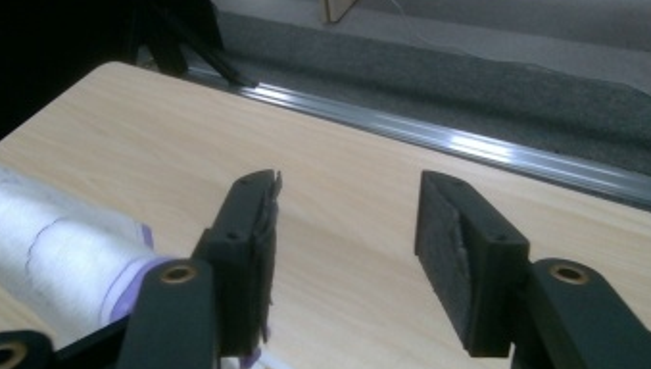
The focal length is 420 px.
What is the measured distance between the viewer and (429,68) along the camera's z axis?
1449 millimetres

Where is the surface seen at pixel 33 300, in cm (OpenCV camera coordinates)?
(-9.6, 3.8, 13.3)

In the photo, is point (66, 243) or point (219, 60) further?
point (219, 60)

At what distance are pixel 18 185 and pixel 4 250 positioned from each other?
0.035 metres

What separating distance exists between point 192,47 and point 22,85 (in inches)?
21.72

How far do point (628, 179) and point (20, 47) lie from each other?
62.65 inches

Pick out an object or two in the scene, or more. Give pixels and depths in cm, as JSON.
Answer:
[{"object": "cloth", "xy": [27, 223], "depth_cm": 13.4}]

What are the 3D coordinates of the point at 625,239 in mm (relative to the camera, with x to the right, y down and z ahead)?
(224, 41, 320)

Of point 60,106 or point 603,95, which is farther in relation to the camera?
point 603,95

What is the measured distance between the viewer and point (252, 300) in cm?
7.4

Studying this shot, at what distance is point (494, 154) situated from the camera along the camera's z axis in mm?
1168

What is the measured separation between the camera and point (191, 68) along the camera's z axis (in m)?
1.581

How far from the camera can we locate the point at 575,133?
47.33 inches

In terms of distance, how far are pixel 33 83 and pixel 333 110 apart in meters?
0.868

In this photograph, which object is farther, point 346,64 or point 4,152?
point 346,64

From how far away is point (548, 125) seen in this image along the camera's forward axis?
4.033 ft

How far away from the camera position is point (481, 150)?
3.879ft

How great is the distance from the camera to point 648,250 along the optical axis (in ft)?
1.026
